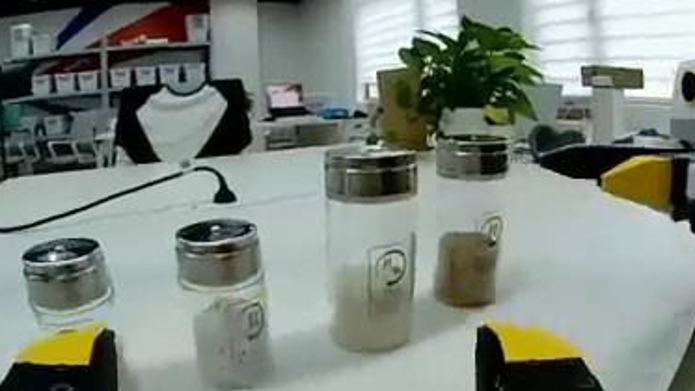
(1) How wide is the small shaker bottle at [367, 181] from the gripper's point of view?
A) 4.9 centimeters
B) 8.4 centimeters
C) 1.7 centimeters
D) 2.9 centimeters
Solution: A
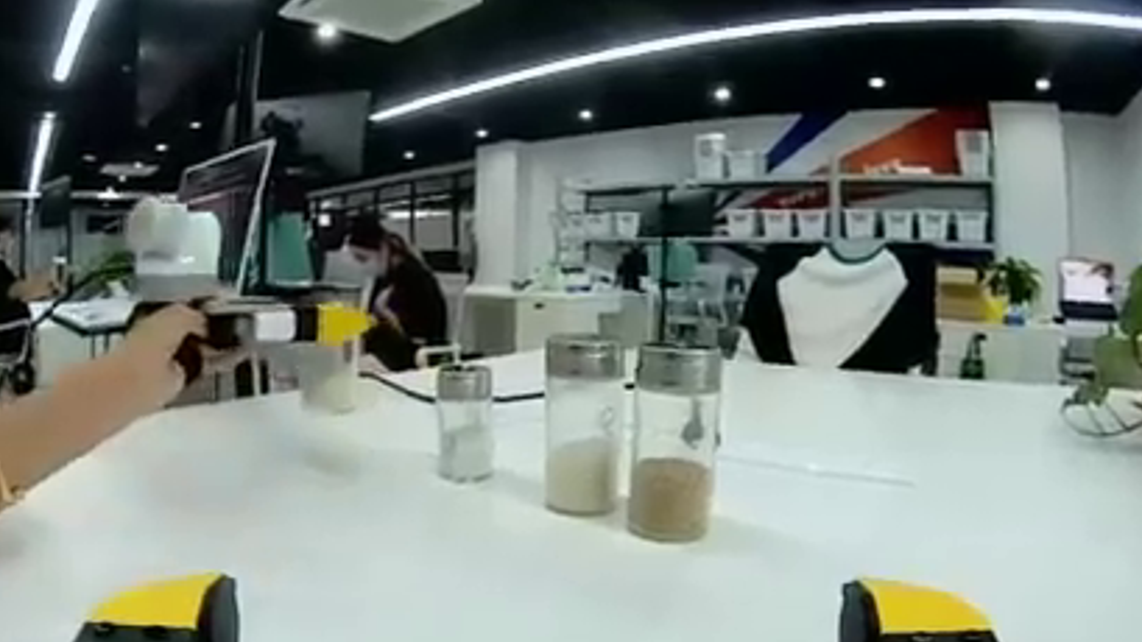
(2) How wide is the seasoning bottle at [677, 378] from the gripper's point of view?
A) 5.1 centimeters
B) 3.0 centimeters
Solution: A
